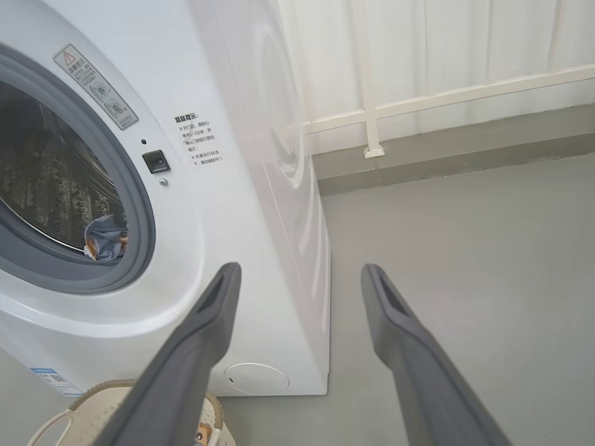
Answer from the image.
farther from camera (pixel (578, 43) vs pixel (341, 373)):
pixel (578, 43)
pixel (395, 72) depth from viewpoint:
115.0 cm
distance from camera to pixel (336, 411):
50.6 cm
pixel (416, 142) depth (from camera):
124.3 cm
